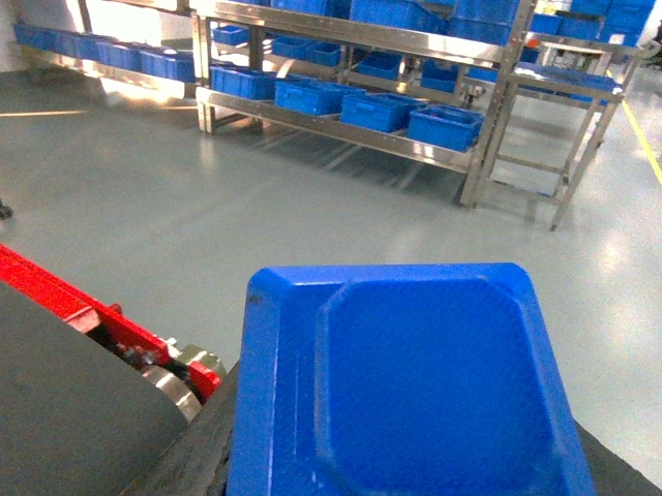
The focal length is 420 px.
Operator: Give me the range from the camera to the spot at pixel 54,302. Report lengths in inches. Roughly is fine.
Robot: 17
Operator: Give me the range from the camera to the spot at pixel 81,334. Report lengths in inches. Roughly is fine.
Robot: 16
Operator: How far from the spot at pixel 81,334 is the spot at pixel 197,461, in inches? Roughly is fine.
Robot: 17
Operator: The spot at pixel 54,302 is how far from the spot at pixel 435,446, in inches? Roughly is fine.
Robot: 19
